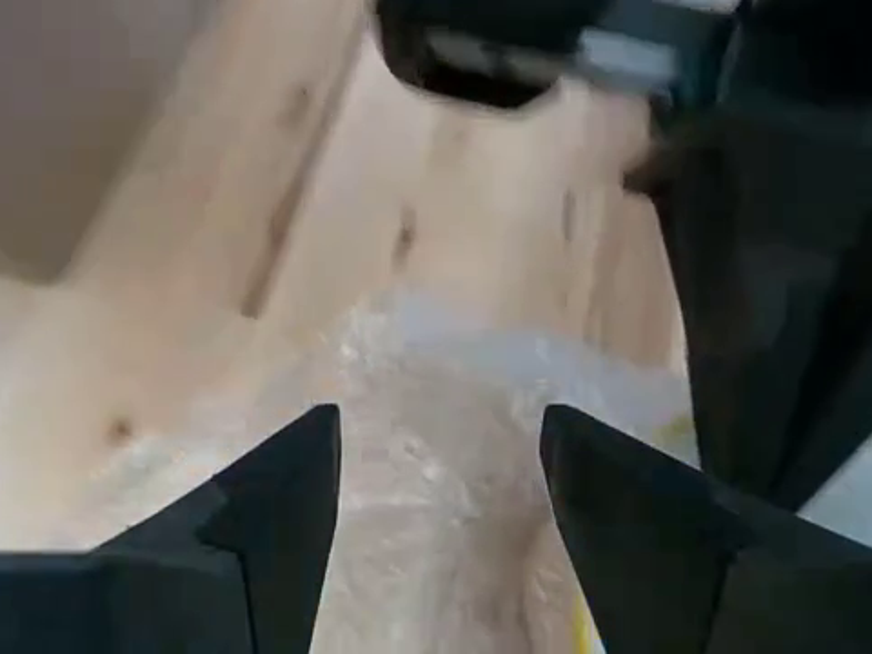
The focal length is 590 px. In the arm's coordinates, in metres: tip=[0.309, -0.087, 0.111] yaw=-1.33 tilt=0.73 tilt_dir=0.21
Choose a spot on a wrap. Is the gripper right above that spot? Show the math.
Wrap: at (427, 491)
Where the gripper would land: (414, 506)
Gap right in the image ≈ 0.006 m
Gap up in the image ≈ 0.006 m
Image right, in the arm's axes = (cos(yaw), sin(yaw)) = (cos(-1.33), sin(-1.33)) = (0.238, -0.971)
Image up, in the arm's axes = (-sin(yaw), cos(yaw)) = (0.971, 0.238)
Move = gap right × image right + gap up × image up = 0.006 × (0.238, -0.971) + 0.006 × (0.971, 0.238) = (0.007, -0.004) m
Target = tip + move = (0.309, -0.087) + (0.007, -0.004) = (0.316, -0.091) m
Distance to move = √(0.007² + (-0.004)²) = 0.008 m
Lined up (within 0.02 m)? 0.008 < 0.02, so yes
